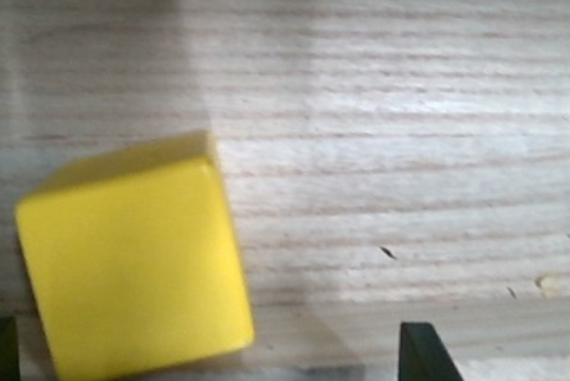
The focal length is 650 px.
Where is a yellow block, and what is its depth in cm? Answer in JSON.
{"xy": [124, 234], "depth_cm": 15.9}
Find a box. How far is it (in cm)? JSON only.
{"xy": [508, 136], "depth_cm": 21.1}
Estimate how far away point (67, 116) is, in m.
0.199
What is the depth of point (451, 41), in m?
0.207
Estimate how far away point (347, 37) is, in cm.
20.4
